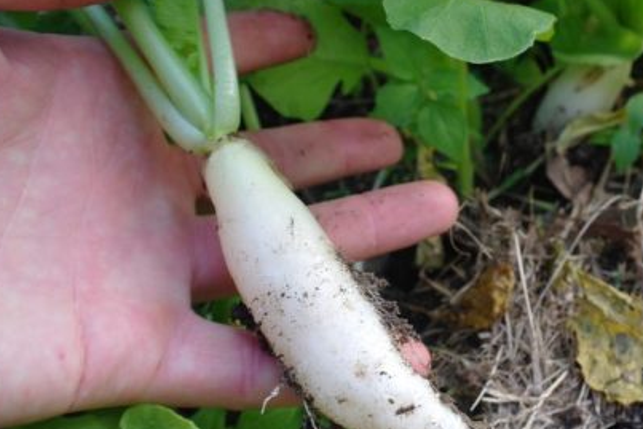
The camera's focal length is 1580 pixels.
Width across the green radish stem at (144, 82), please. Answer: 0.7 centimeters
